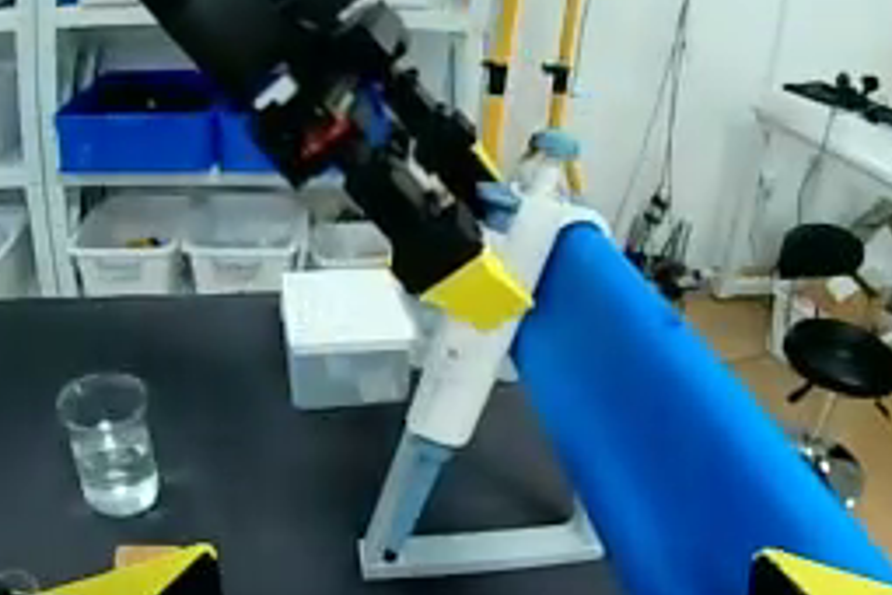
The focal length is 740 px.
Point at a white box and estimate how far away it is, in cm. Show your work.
Pixel: (348, 330)
Edge pixels: (288, 343), (413, 330)
Size in pixels = sqrt((413 - 288)^2 + (343 - 330)^2) = 126 px
Real size: about 10.3 cm
Distance from the camera = focal length * real size / size in pixels = 740 * 10.3 / 126 = 60.5 cm
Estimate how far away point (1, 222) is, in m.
1.820
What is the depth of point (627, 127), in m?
2.596
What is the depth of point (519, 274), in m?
0.298
